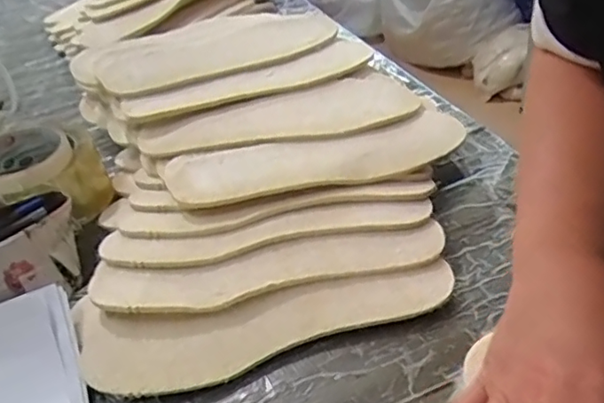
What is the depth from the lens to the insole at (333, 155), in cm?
53.0
